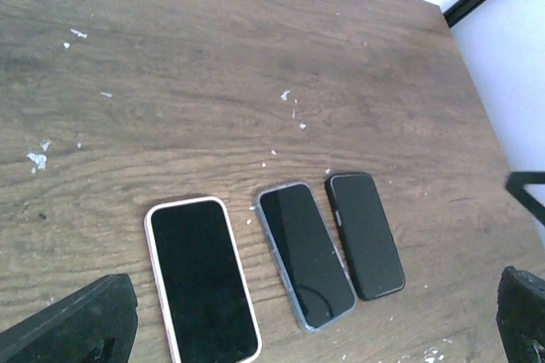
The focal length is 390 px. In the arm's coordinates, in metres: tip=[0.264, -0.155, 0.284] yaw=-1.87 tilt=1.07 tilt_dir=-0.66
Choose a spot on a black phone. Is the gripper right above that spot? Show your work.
Black phone: pixel (372, 257)
Spot straight below the gripper: (119, 352)
Gap right in the image ≈ 0.251 m
Gap up in the image ≈ 0.108 m
Image right, in the arm's axes = (cos(yaw), sin(yaw)) = (cos(-1.87), sin(-1.87)) = (-0.295, -0.956)
Image up, in the arm's axes = (-sin(yaw), cos(yaw)) = (0.956, -0.295)
Move = gap right · image right + gap up · image up = 0.251 · (-0.295, -0.956) + 0.108 · (0.956, -0.295) = (0.029, -0.272) m
New position = tip + move = (0.264, -0.155) + (0.029, -0.272) = (0.293, -0.427) m
Distance to move = √(0.029² + (-0.272)²) = 0.274 m
Lined up (within 0.02 m)? 0.274 ≥ 0.02, so no
